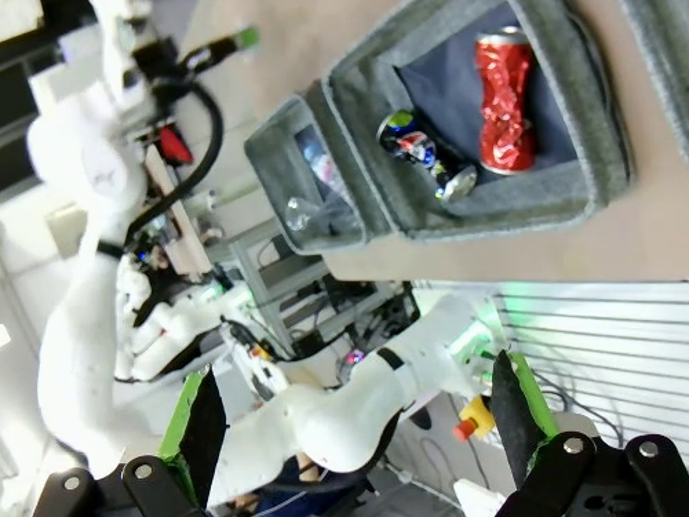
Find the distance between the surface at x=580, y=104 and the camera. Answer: about 33.3 cm
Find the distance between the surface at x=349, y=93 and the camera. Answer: about 55.9 cm
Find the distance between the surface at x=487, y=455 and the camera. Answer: about 288.7 cm
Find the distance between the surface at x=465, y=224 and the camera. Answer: about 54.1 cm
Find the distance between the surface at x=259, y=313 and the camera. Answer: about 219.7 cm
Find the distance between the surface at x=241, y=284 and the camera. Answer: about 225.6 cm
